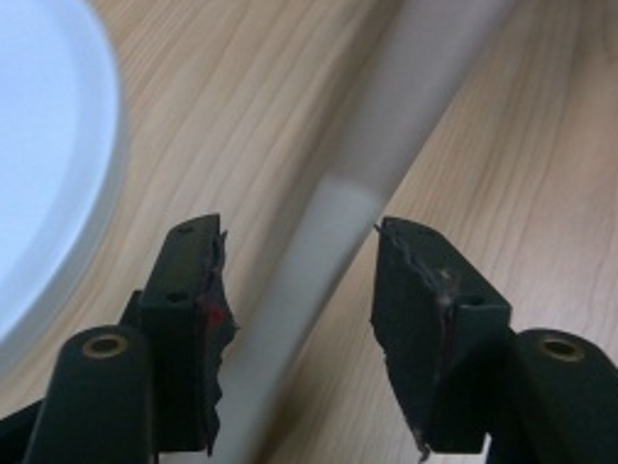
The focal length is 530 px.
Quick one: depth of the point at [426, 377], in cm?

7.8 cm.

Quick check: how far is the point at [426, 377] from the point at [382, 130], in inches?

1.8 in.

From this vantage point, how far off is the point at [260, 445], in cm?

12.4 cm.

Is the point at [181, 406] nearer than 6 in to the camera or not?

Yes.

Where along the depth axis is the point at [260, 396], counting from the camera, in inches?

3.8 in.

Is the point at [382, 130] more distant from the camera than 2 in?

Yes.

